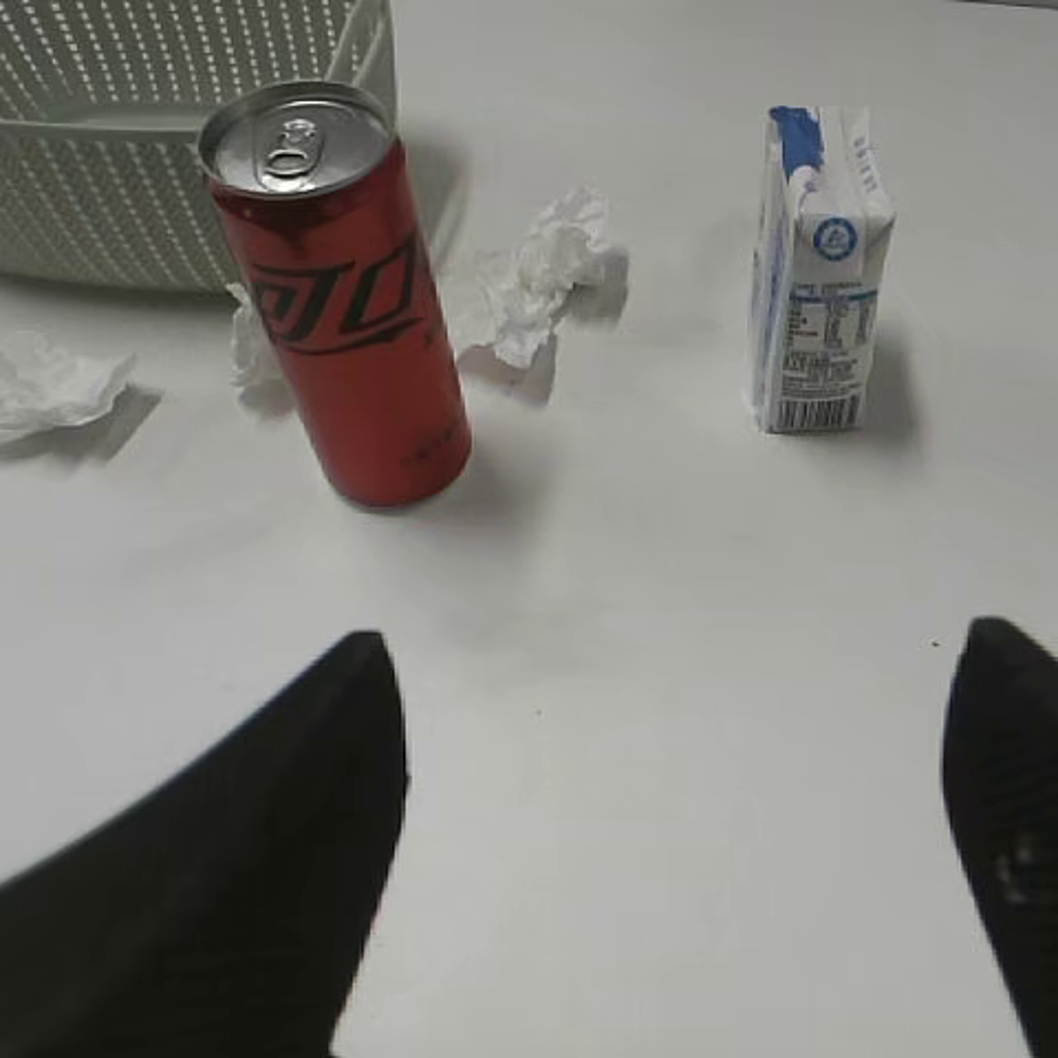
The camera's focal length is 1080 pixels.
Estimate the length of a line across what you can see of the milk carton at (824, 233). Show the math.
True size ≈ 11.6 cm
Opposite edges: (806, 430), (836, 109)
Size in pixels = √((836 - 806)² + (430 - 109)²) = 322 px
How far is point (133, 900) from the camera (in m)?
0.071
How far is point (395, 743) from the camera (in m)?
0.118
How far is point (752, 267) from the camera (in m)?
0.484
